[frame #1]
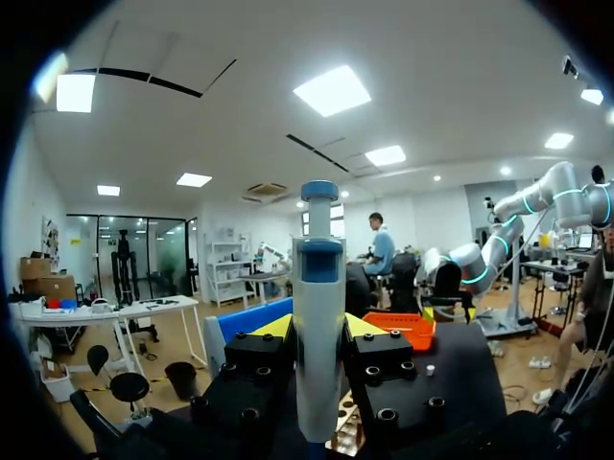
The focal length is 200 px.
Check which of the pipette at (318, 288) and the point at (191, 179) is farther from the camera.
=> The point at (191, 179)
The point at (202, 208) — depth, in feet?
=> 14.4 ft
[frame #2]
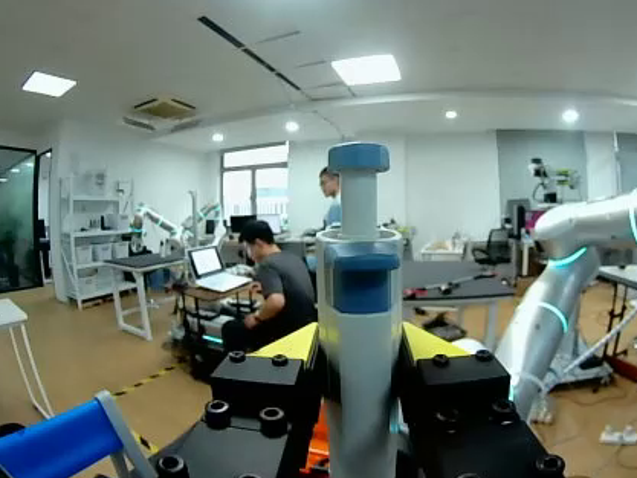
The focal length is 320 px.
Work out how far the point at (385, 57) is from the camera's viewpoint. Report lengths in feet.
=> 8.4 ft
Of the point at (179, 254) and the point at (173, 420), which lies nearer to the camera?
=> The point at (173, 420)
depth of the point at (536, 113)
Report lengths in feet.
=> 11.7 ft
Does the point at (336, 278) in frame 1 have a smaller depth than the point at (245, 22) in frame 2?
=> Yep
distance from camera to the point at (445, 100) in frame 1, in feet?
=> 5.1 ft
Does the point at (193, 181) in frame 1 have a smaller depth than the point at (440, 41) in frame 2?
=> Nope
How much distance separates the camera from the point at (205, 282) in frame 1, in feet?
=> 14.2 ft
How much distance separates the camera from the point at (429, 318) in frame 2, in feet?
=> 10.4 ft
